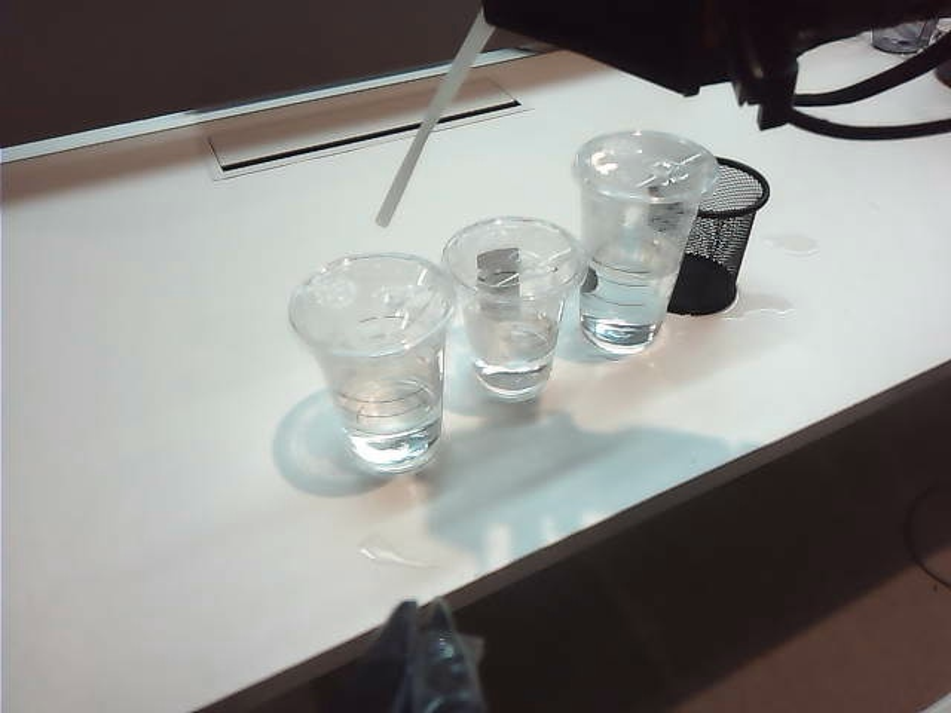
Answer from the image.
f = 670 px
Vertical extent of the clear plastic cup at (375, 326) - 12.6 centimeters
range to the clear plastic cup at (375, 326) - 37.7 centimeters
